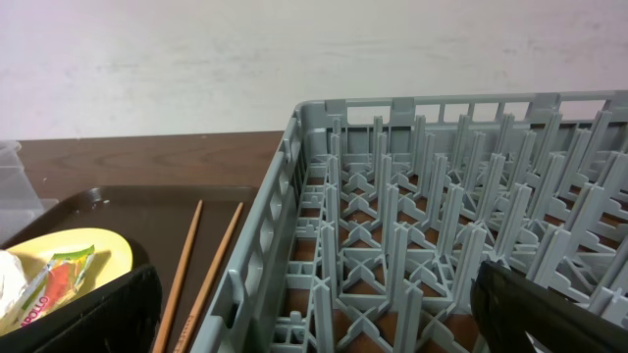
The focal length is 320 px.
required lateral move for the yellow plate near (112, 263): left
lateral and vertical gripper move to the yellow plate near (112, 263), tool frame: left by 208 mm, then down by 149 mm
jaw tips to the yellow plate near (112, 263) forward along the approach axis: 188 mm
